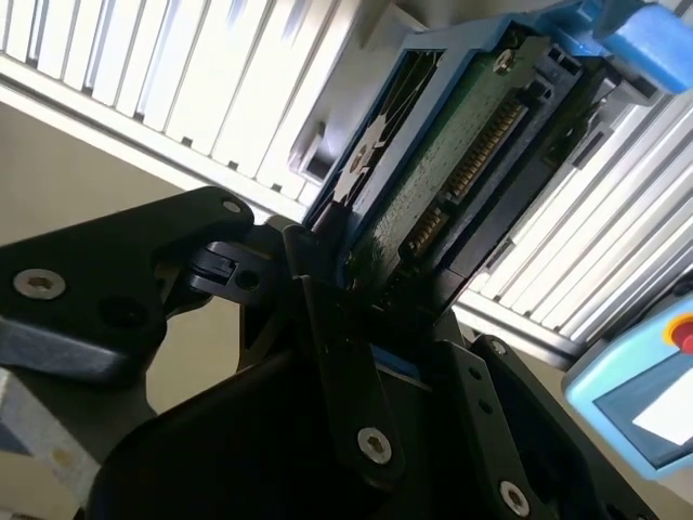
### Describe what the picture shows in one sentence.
A black gripper is next to a blue-framed electronic device with a green circuit board and gold contacts, with bright slatted panels behind it and a light blue control unit with a red button at the right.

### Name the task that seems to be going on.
Handling an electronic component.

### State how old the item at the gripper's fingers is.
Can't tell from the photo.

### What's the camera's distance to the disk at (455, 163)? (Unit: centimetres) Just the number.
10.4

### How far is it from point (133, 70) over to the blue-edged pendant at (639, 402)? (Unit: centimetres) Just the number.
56.0

